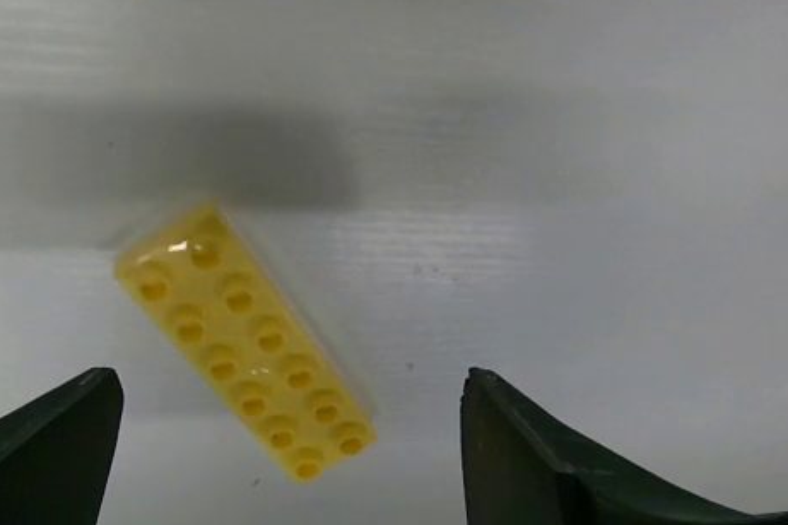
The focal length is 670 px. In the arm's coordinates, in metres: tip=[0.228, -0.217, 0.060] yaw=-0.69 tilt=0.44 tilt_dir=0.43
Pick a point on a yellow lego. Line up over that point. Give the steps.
Yellow lego: pixel (190, 276)
Spot straight below the gripper: (245, 305)
Error right in the picture ≈ -0.014 m
Error up in the picture ≈ 0.011 m
Picture right, in the arm's axes = (cos(yaw), sin(yaw)) = (cos(-0.69), sin(-0.69)) = (0.771, -0.637)
Picture up, in the arm's axes = (-sin(yaw), cos(yaw)) = (0.637, 0.771)
Move = error right · picture right + error up · picture up = -0.014 · (0.771, -0.637) + 0.011 · (0.637, 0.771) = (-0.004, 0.017) m
Goal = tip + move = (0.228, -0.217) + (-0.004, 0.017) = (0.224, -0.200) m
Distance to move = √((-0.004)² + 0.017²) = 0.017 m
Lined up before the move (within 0.02 m)? 0.017 < 0.02, so yes
